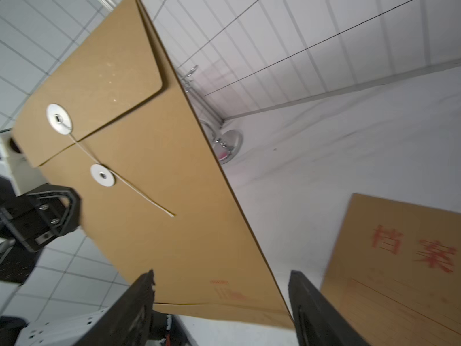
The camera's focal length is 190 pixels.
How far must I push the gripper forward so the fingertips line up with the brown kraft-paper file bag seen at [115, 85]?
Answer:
0.075m along the approach axis.
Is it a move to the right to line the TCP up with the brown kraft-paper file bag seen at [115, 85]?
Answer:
No
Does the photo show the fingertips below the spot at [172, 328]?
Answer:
No.
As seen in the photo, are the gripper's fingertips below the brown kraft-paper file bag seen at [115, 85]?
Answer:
Yes.
